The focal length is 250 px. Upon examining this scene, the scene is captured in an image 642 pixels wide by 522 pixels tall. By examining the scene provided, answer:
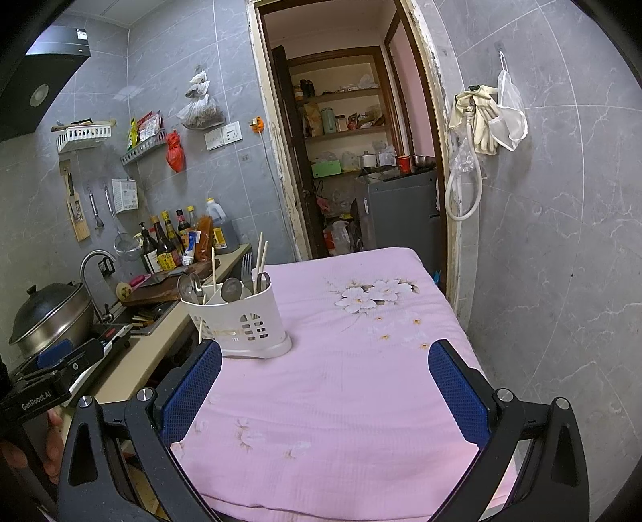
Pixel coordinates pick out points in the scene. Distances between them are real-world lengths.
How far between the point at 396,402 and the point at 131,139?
4.439ft

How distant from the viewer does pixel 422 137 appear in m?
1.50

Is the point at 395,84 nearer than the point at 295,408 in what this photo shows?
No

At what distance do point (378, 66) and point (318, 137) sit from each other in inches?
35.69

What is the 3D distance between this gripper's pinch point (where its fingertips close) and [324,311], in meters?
0.39

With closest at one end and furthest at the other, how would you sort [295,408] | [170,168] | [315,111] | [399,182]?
[295,408] → [170,168] → [399,182] → [315,111]

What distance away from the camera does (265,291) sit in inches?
14.77

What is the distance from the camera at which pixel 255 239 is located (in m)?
1.08

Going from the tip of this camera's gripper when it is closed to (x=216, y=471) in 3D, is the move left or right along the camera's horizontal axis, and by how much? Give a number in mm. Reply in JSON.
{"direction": "left", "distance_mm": 129}

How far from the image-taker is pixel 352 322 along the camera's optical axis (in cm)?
46.2

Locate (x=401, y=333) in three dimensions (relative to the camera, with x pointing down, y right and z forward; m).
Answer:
(0.106, 0.137, 0.401)

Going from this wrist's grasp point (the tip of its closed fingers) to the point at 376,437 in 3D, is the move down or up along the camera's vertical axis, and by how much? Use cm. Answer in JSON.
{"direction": "down", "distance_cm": 16.1}

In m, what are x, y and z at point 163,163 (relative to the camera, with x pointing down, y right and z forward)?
(-0.520, -0.766, 0.925)

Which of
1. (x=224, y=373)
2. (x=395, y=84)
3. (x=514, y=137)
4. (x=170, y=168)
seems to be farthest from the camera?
(x=395, y=84)

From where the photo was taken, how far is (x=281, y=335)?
16.39 inches

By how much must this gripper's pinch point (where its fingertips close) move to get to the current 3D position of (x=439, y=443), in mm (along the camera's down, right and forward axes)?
(162, 134, 81)

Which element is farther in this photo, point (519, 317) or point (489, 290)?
point (489, 290)

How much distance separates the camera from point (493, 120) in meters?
0.50

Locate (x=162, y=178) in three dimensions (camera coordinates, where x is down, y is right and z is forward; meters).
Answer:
(-0.452, -0.781, 0.958)

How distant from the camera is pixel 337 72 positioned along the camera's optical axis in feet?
5.76

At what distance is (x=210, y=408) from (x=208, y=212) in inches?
33.69

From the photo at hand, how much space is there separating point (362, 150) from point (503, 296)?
1.81 m

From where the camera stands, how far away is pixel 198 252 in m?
0.96

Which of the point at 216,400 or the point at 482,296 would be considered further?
the point at 482,296

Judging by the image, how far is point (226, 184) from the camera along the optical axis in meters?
0.97

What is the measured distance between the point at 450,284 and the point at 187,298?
118.7 centimetres

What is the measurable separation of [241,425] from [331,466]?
5.11 inches
